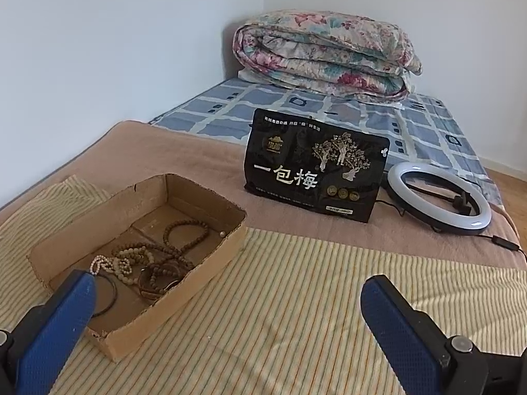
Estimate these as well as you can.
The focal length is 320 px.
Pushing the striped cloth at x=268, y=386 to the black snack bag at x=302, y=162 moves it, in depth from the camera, farther
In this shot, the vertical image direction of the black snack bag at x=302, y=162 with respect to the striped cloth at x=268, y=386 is up.
